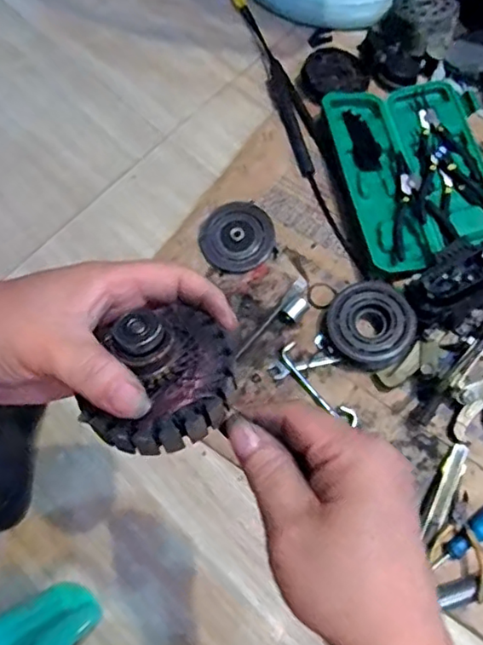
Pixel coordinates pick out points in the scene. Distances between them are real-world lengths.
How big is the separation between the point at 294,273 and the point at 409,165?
9.23 inches

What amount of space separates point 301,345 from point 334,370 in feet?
0.181

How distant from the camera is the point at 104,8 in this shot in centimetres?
104.9

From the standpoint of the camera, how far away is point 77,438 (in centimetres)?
76.5

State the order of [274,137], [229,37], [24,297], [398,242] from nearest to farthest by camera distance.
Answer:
[24,297] < [398,242] < [274,137] < [229,37]

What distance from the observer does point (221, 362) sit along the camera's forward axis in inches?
11.36

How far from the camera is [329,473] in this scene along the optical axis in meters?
0.247

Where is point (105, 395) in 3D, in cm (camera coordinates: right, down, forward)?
(-5.9, 3.2, 25.7)

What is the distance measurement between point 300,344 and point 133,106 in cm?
48.6

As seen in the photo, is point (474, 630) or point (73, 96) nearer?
point (474, 630)

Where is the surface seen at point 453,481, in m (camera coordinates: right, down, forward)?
(0.256, 0.192, 0.702)

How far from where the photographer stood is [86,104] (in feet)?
3.174

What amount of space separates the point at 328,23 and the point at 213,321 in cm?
86.1

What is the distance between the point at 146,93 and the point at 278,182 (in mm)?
282

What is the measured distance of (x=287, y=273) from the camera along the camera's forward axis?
82.4 cm

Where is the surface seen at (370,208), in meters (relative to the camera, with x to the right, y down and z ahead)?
(0.181, -0.160, 0.834)

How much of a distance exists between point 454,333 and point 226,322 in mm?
557

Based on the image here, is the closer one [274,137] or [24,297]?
[24,297]

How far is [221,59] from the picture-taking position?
1000 mm

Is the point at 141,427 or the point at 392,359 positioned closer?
the point at 141,427

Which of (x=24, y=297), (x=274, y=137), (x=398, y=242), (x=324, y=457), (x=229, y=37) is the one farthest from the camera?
(x=229, y=37)

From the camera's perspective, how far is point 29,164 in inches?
37.90

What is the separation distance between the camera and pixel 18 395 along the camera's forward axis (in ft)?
1.021
